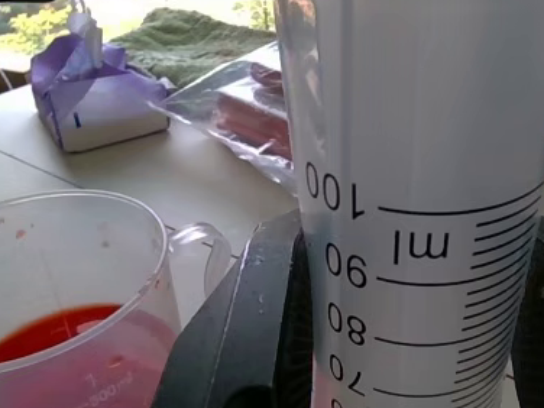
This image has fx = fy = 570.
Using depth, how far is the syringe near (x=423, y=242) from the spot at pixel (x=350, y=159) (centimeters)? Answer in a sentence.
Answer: From the syringe near (x=423, y=242) to the spot at pixel (x=350, y=159) it is 1.2cm.
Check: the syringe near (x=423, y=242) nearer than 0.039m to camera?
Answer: no
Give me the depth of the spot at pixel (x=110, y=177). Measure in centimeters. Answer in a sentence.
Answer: Seen from the camera, the spot at pixel (x=110, y=177) lies at a depth of 42.7cm.
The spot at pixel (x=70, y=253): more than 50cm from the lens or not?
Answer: no
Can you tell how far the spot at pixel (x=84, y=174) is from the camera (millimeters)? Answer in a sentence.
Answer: The camera sees the spot at pixel (x=84, y=174) at a depth of 419mm.
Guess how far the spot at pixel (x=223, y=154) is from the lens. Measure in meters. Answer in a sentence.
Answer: The distance between the lens and the spot at pixel (x=223, y=154) is 0.465m.
